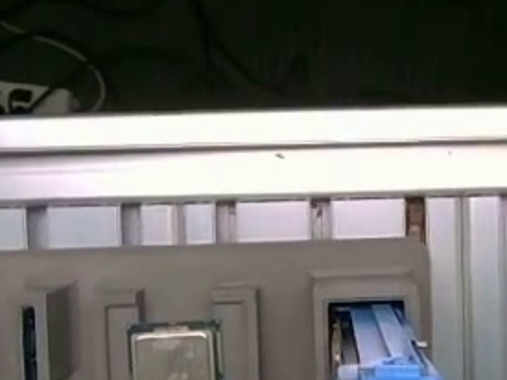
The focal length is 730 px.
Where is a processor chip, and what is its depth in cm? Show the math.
Location: (172, 353)
Edges: (132, 370), (218, 367)
Span in pixels = √((218 − 132)² + (370 − 367)²) = 86 px
Actual span ≈ 3.4 cm
Distance from the camera = focal length × actual span / span in pixels = 730 × 3.4 / 86 = 28.9 cm
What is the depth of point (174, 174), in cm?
30.7
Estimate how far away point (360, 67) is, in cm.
114.7
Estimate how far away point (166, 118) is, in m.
0.31
